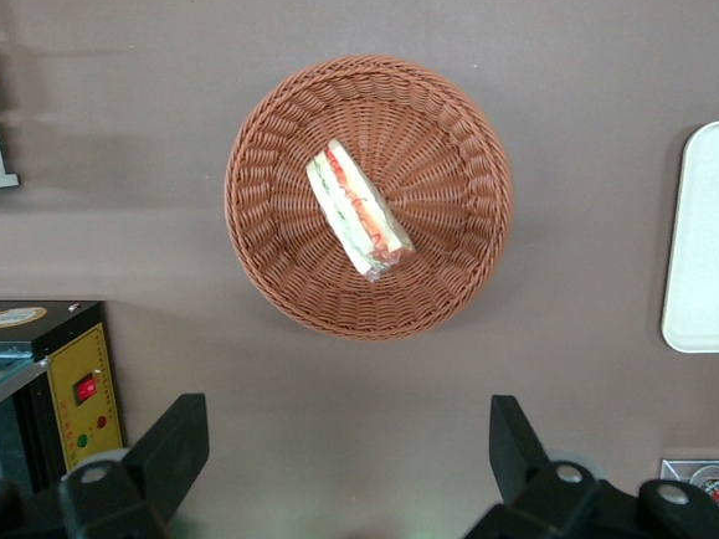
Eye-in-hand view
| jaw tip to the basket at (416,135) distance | 39.1 centimetres |
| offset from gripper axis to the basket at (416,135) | right: 4.4 centimetres, then up: 11.1 centimetres |
